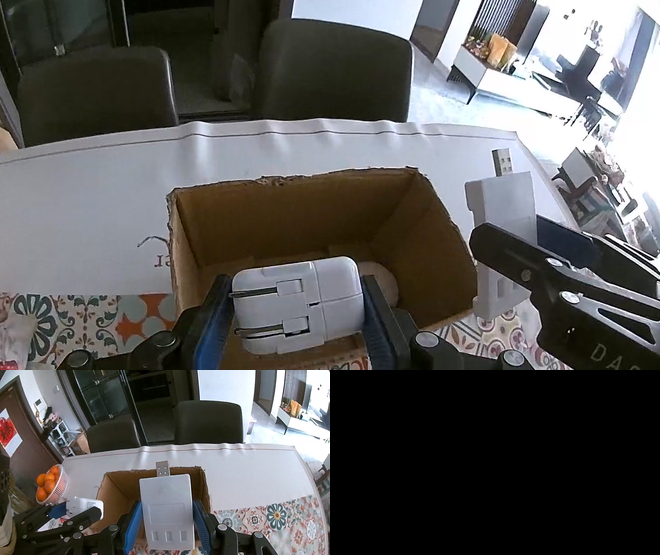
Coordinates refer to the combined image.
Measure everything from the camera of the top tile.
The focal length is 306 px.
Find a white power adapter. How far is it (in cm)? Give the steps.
Location: (296, 305)
Edge pixels: (234, 316), (364, 298)
Apparent span = √((364 − 234)² + (316 − 298)²) = 131 px
Actual span ≈ 4.5 cm
Depth = focal length × actual span ÷ apparent span = 306 × 4.5 ÷ 131 = 10.5 cm
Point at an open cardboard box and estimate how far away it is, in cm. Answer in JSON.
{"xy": [288, 216], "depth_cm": 29.1}
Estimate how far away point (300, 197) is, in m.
0.268
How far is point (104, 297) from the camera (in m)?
0.311
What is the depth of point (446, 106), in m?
2.121
